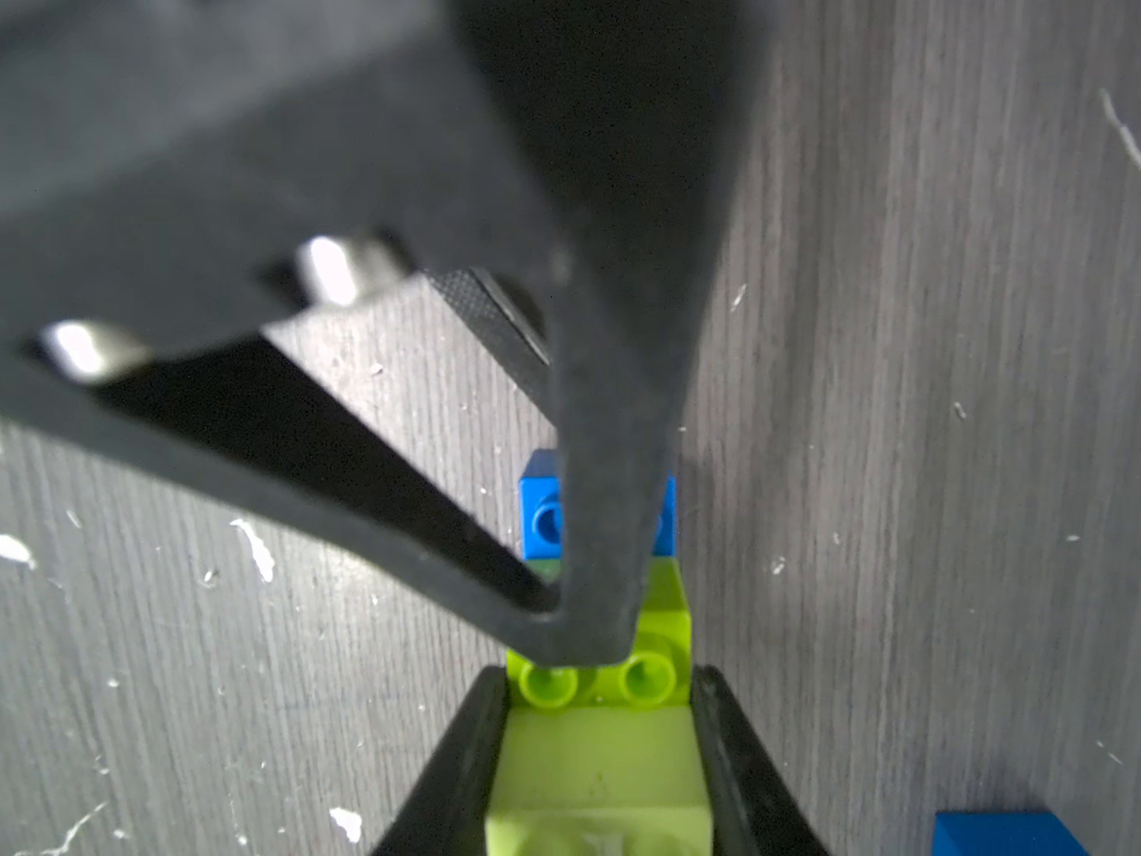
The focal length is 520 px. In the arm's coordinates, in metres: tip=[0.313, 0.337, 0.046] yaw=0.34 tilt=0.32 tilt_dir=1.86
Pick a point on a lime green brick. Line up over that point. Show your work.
Lime green brick: at (601, 786)
Where the gripper would land: (619, 692)
Gap right in the image ≈ -0.003 m
Gap up in the image ≈ 0.000 m
Image right, in the arm's axes = (cos(yaw), sin(yaw)) = (cos(0.34), sin(0.34)) = (0.943, 0.333)
Image up, in the arm's axes = (-sin(yaw), cos(yaw)) = (-0.333, 0.943)
Move = gap right · image right + gap up · image up = -0.003 · (0.943, 0.333) + 0.000 · (-0.333, 0.943) = (-0.003, -0.001) m
New position = tip + move = (0.313, 0.337) + (-0.003, -0.001) = (0.310, 0.336) m
Distance to move = √((-0.003)² + (-0.001)²) = 0.003 m
Lined up already (within 0.02 m)? 0.003 < 0.02, so yes
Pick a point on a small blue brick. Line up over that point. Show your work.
Small blue brick: at (1040, 825)
Where the gripper would land: (619, 692)
Gap right in the image ≈ 0.109 m
Gap up in the image ≈ -0.057 m
Image right, in the arm's axes = (cos(yaw), sin(yaw)) = (cos(0.34), sin(0.34)) = (0.943, 0.333)
Image up, in the arm's axes = (-sin(yaw), cos(yaw)) = (-0.333, 0.943)
Move = gap right · image right + gap up · image up = 0.109 · (0.943, 0.333) + (-0.057) · (-0.333, 0.943) = (0.122, -0.017) m
New position = tip + move = (0.313, 0.337) + (0.122, -0.017) = (0.435, 0.320) m
Distance to move = √(0.122² + (-0.017)²) = 0.123 m
Lined up already (within 0.02 m)? 0.123 ≥ 0.02, so no
